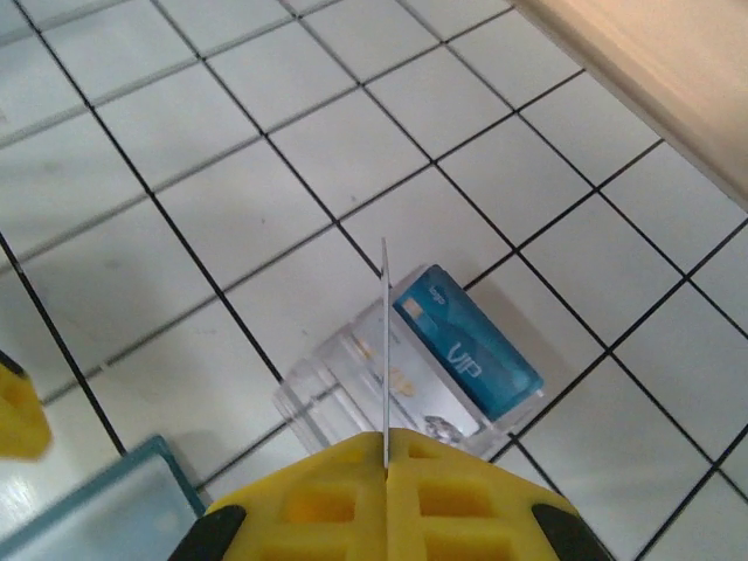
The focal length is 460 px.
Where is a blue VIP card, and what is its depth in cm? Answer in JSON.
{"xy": [484, 362], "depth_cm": 25.7}
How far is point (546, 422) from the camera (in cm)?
31.0
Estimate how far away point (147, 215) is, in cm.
33.7
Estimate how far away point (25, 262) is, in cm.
31.4
